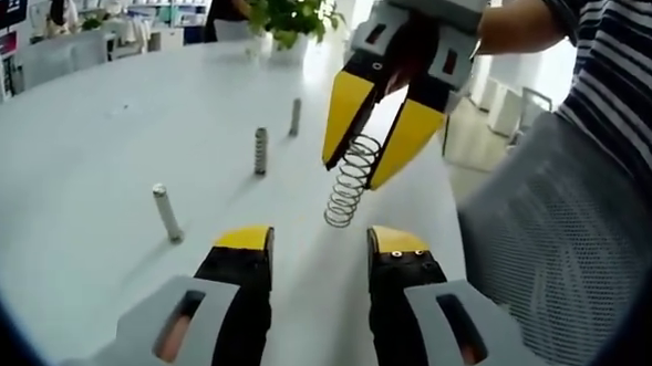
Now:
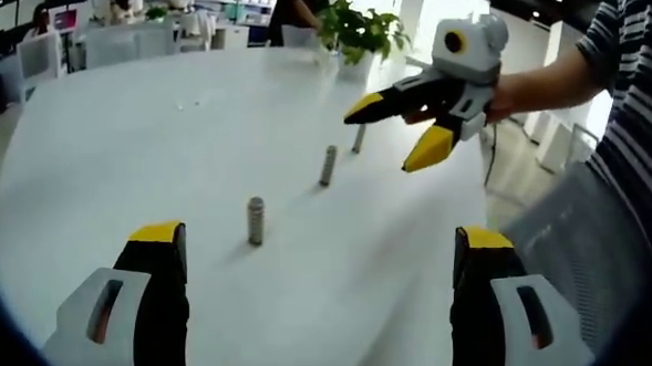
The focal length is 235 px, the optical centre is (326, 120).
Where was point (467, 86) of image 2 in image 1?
moved
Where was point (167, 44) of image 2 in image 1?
[102, 53]
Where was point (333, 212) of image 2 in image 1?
[273, 203]
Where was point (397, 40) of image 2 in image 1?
[332, 20]
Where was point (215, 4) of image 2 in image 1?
[150, 9]
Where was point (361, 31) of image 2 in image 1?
[293, 14]
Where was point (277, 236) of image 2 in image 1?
[213, 238]
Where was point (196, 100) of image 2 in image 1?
[127, 104]
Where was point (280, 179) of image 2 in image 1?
[212, 174]
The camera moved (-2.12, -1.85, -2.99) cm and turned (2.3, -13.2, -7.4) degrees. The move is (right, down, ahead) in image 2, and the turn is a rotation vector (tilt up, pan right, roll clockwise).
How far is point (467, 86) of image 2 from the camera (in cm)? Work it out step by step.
Same point in image 1: it moved, so can't triangulate
Estimated depth ≈ 21.2 cm
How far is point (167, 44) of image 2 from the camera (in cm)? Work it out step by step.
Same point in image 1: (102, 53)
Lens distortion: too large to triangulate
Estimated depth ≈ 85.7 cm
